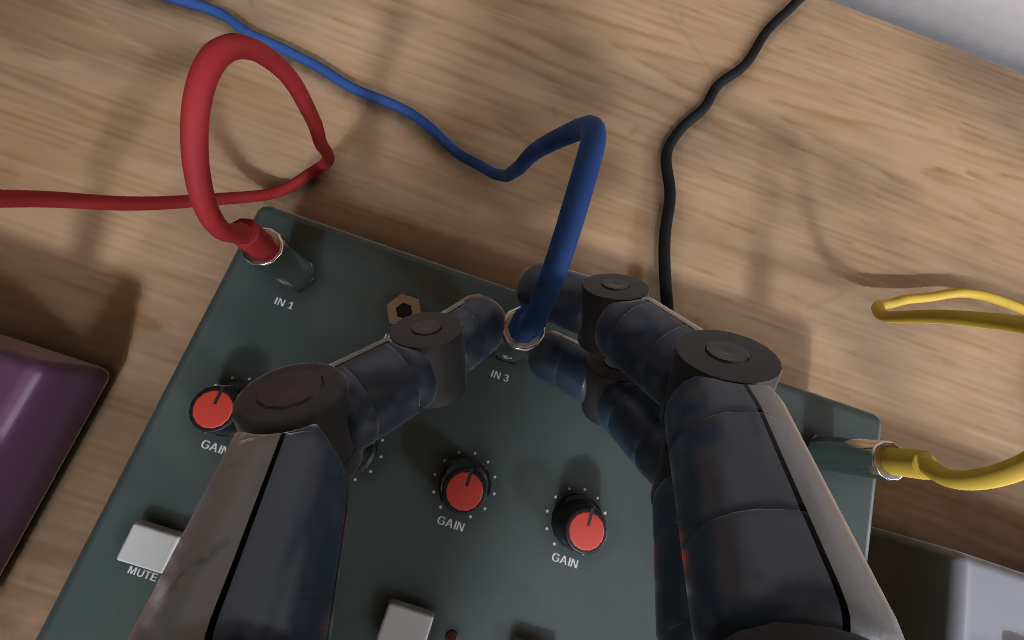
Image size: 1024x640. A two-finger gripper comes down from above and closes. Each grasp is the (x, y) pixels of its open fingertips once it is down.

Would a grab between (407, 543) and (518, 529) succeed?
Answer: No

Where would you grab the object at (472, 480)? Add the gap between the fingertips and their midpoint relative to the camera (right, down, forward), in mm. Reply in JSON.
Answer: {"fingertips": [[408, 485], [517, 479]], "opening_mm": 39, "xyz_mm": [-18, 59, 154]}

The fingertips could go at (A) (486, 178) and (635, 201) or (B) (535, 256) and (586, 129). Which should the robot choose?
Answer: A

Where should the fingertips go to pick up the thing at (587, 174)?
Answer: [[503, 192], [614, 199]]

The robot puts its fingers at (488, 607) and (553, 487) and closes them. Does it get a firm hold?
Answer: No

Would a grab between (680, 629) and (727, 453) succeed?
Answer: No

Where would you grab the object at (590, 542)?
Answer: [[538, 563], [609, 478]]

